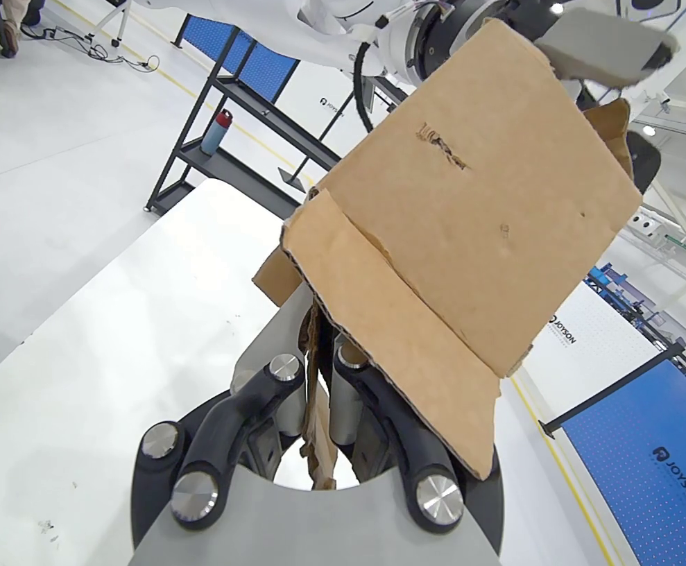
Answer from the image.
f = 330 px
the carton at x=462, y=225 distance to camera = 0.10 m
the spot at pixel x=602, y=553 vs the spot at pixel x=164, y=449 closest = the spot at pixel x=164, y=449
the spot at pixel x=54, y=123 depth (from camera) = 1.28 m
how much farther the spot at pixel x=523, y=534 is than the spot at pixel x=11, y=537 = 1.43 m
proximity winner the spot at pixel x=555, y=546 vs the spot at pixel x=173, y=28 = the spot at pixel x=555, y=546
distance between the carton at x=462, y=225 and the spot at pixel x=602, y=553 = 2.88 m
